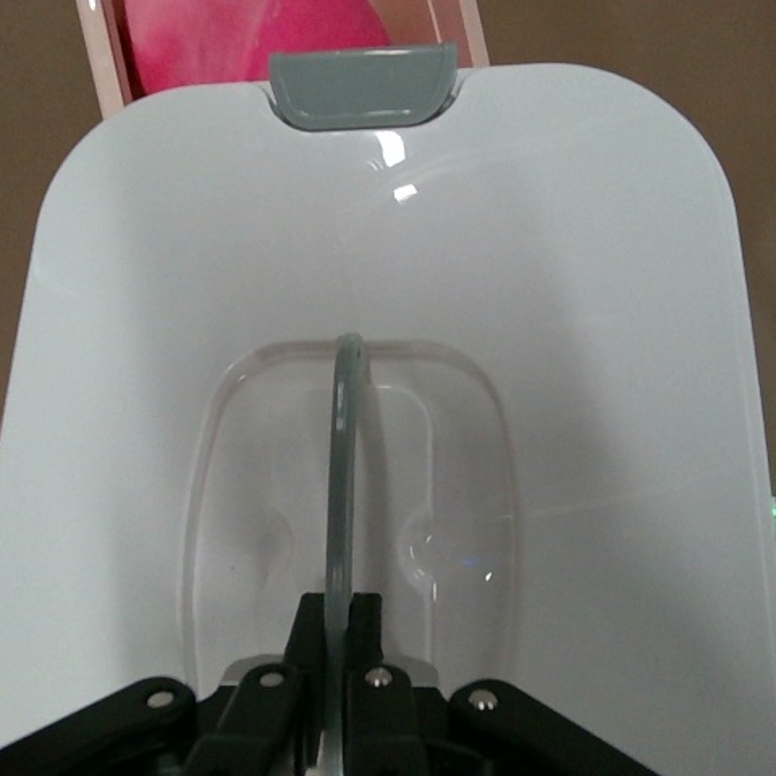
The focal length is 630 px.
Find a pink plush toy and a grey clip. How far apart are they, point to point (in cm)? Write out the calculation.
Pink plush toy: at (188, 41), depth ≈ 34.5 cm
Grey clip: at (390, 88), depth ≈ 19.5 cm
Offset in the image plane ≈ 14.8 cm
Depth offset = 34.5 − 19.5 = 15.0 cm
Total distance = √(offset in the image plane² + depth offset²) = √(14.8² + 15.0²) = 21.1 cm
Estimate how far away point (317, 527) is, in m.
0.183
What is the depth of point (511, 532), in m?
0.184
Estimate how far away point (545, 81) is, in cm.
19.4
